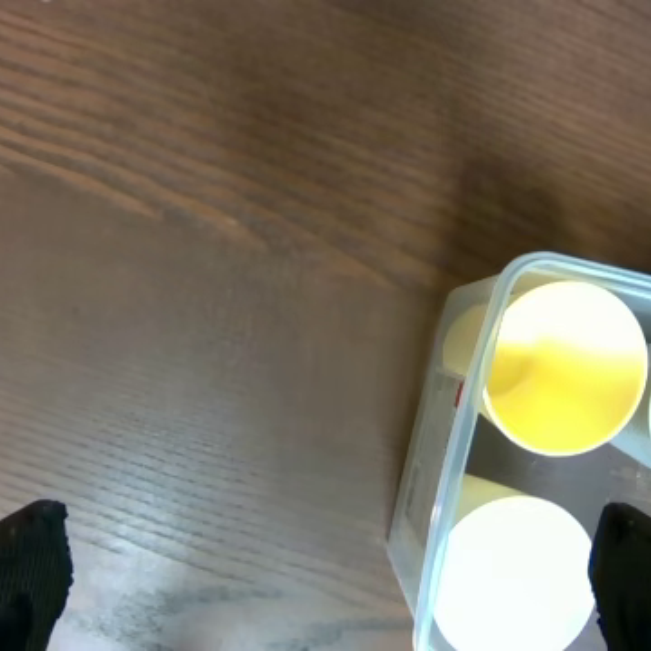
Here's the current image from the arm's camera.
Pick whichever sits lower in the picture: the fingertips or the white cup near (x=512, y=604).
the white cup near (x=512, y=604)
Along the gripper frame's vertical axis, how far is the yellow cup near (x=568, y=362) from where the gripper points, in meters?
down by 0.078 meters
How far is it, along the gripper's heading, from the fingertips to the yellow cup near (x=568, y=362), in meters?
0.193 meters
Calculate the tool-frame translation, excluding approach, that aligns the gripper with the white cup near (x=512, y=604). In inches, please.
right by 3.2 inches, then down by 5.8 inches
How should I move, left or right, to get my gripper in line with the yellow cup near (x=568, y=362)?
right
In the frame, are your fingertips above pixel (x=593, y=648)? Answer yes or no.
yes
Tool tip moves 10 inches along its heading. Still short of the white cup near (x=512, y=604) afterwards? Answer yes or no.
no
